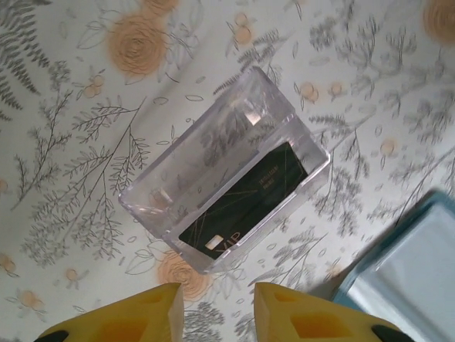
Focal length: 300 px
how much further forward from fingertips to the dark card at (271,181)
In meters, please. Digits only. 0.092
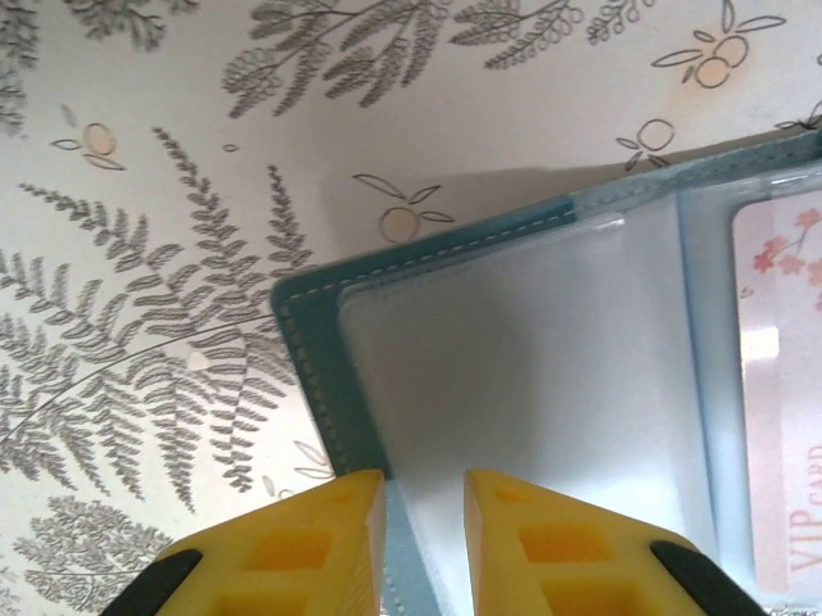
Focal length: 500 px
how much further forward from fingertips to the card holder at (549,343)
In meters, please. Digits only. 0.019
